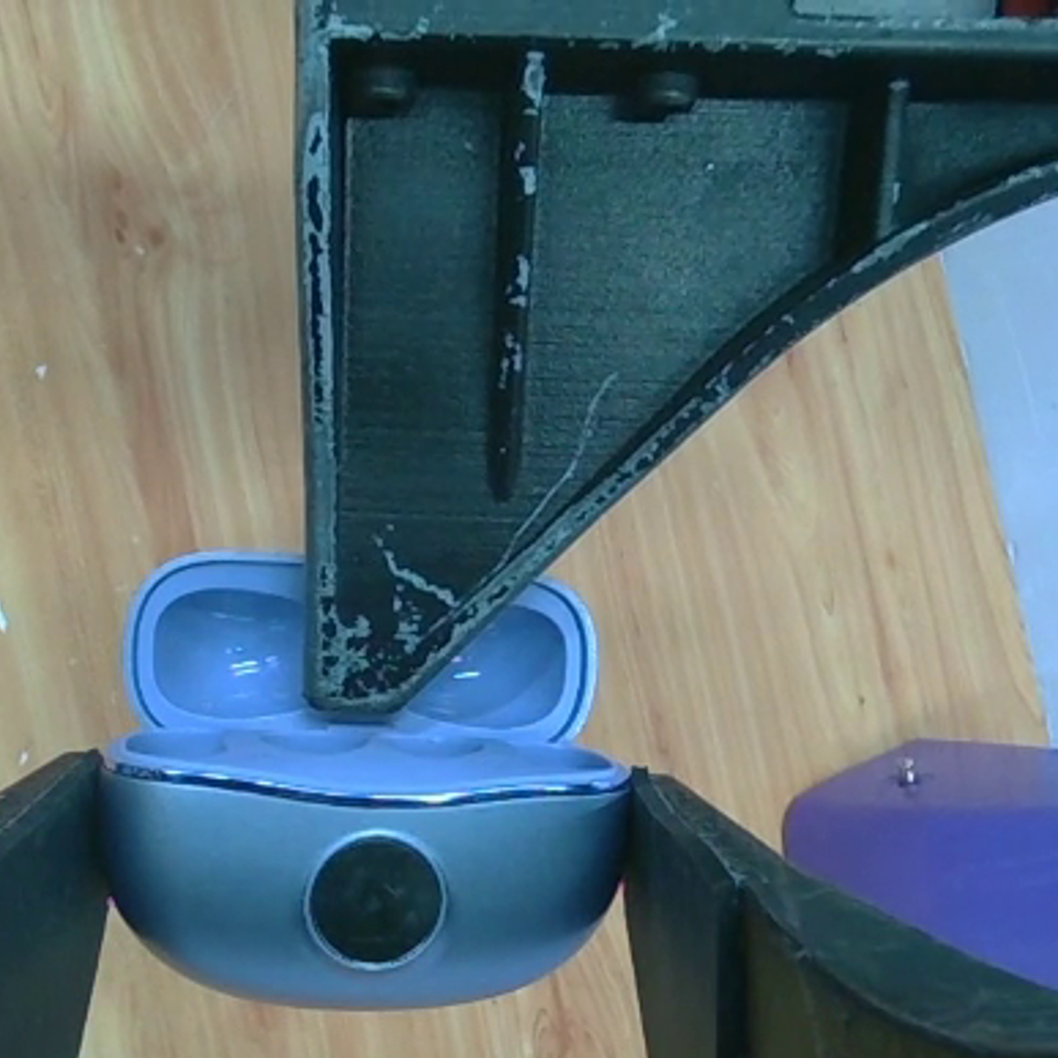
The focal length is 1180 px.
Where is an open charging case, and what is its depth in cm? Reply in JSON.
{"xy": [362, 903], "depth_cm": 12.9}
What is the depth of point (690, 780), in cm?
44.3
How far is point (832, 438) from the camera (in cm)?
51.8
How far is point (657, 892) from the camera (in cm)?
12.1
